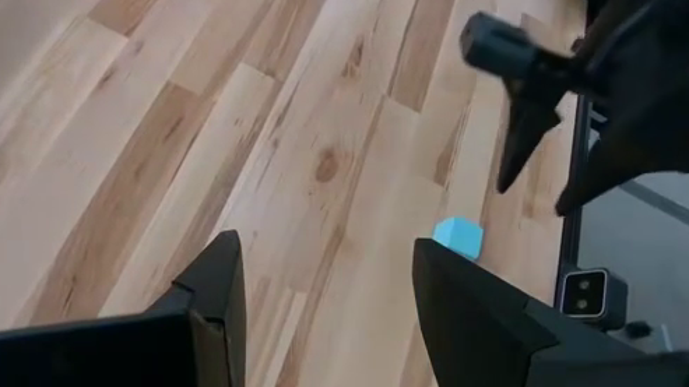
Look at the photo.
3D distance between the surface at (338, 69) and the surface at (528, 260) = 26.3 cm.
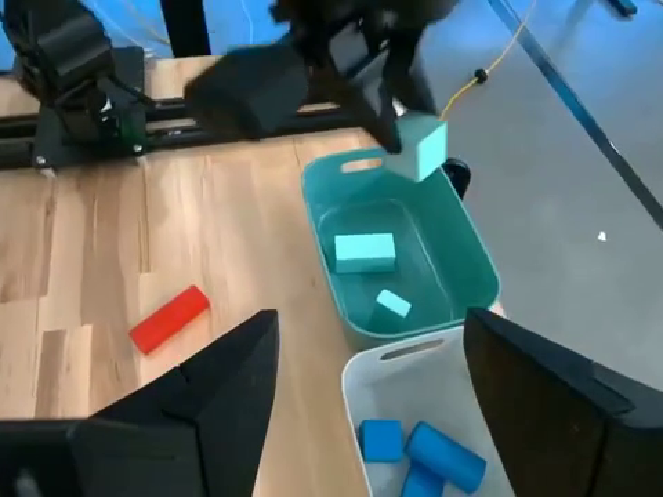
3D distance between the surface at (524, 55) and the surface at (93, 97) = 226.4 cm.
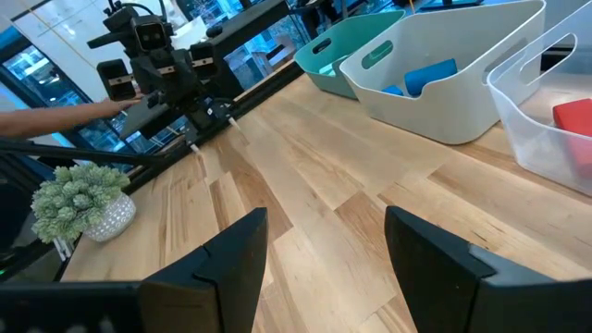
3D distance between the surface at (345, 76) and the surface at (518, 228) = 26.1 cm.
